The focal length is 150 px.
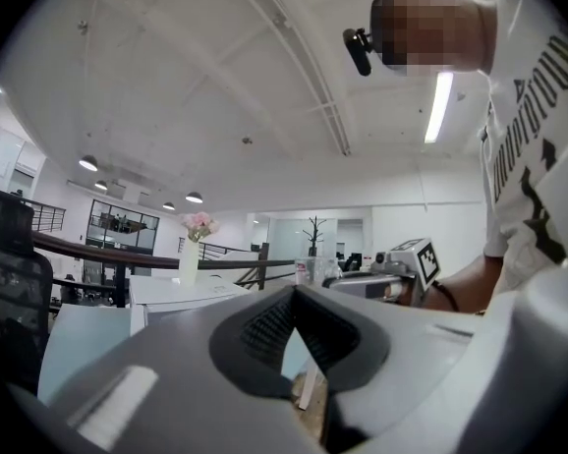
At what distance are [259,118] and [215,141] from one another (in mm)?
1598

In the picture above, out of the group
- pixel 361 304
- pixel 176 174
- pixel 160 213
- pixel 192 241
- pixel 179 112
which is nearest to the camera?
pixel 361 304

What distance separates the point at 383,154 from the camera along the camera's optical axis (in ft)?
8.47

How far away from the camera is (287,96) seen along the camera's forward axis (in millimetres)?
1945

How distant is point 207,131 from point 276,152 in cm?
180.7

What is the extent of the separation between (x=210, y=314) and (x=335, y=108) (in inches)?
108.18

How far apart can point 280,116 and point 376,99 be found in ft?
5.75

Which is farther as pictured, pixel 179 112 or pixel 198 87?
pixel 179 112

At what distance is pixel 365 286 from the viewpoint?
171 millimetres

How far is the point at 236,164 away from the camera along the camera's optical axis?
429.0 cm

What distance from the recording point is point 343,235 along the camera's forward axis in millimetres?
5649

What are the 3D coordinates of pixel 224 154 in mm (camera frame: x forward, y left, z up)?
(3866, 1758, 2085)

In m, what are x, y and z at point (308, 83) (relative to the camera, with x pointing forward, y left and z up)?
(1.479, -0.315, 1.971)

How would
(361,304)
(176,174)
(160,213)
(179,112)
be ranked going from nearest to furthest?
(361,304), (179,112), (176,174), (160,213)

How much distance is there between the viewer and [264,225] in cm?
550.0

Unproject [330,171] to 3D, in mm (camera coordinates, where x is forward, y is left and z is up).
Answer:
(3190, -1086, 1288)

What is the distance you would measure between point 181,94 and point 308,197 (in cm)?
343.3

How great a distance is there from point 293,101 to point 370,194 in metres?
2.30

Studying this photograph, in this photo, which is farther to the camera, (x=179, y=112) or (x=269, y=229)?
(x=269, y=229)

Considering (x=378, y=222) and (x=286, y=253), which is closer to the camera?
(x=378, y=222)

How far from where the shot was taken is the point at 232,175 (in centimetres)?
478.2

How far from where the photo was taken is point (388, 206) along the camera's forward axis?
8.184ft

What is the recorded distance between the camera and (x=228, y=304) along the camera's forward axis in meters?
0.08
